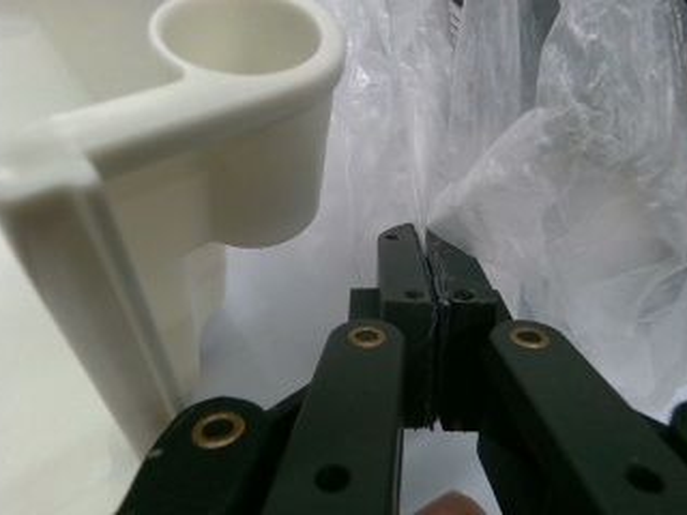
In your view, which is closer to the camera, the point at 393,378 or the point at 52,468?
the point at 393,378

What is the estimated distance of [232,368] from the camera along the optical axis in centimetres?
11.0

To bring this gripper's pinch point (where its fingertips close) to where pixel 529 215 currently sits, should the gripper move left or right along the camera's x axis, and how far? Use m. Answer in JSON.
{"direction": "right", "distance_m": 0.023}

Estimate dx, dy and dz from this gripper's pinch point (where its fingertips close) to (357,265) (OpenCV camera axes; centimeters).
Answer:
(-1.3, -0.6, 0.7)

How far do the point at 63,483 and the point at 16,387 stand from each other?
0.078 feet

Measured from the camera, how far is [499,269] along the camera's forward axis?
9.8 centimetres

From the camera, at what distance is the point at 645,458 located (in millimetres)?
47

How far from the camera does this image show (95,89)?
0.15m

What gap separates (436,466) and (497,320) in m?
0.04

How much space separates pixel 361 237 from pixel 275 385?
0.04 meters

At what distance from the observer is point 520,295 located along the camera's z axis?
98 millimetres

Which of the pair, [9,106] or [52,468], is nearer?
[52,468]

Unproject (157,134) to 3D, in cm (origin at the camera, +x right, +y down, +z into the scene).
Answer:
(-1.5, -1.0, 3.9)

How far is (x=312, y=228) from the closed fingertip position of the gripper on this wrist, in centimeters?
3.3

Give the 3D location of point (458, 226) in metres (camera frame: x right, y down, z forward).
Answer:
(0.025, -0.007, 0.100)

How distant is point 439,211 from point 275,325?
0.05 m

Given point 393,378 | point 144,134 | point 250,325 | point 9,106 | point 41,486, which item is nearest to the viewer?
point 144,134

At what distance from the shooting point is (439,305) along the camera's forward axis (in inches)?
3.17

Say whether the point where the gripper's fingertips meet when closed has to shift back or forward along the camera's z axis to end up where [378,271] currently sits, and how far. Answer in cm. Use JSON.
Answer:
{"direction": "back", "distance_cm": 2.4}

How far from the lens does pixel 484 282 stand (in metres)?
0.09

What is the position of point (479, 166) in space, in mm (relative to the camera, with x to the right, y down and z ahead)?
(29, -19, 97)

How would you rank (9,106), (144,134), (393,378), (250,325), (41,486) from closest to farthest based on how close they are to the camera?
(144,134), (393,378), (41,486), (250,325), (9,106)

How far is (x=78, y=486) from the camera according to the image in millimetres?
93

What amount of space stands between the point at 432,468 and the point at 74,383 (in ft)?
0.26

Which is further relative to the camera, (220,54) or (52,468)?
(52,468)

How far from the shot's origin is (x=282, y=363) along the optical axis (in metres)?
0.11

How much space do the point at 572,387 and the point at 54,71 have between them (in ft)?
0.57
